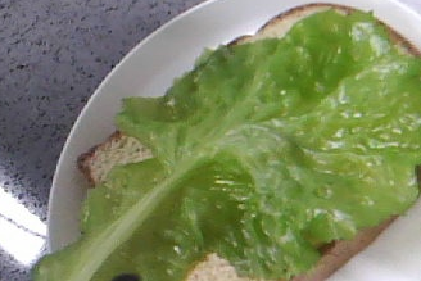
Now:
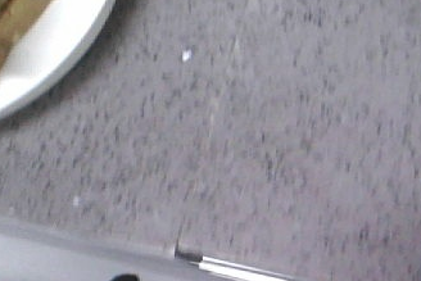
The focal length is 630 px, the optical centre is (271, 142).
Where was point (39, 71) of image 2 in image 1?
out of view
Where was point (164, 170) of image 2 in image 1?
out of view
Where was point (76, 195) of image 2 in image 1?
out of view
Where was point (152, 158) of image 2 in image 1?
out of view
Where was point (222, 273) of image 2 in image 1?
out of view
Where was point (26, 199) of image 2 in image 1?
out of view
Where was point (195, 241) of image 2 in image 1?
out of view
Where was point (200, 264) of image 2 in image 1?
out of view
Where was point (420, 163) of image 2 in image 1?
out of view
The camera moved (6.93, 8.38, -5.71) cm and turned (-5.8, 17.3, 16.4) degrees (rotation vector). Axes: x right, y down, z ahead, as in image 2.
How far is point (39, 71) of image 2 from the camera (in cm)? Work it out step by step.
Same point in image 1: out of view, so can't triangulate
Depth by eye: about 28.1 cm
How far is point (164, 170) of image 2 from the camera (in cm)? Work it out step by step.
Same point in image 1: out of view, so can't triangulate
Depth by eye: about 26.6 cm
